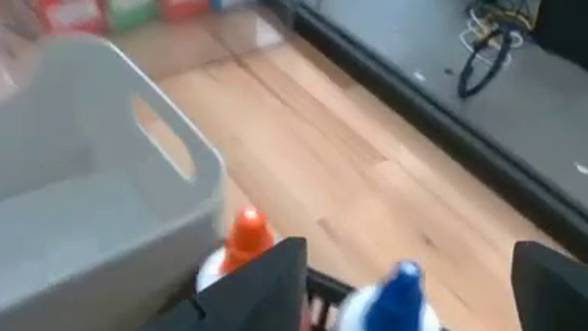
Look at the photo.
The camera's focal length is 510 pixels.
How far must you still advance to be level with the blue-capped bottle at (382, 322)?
0.7 cm
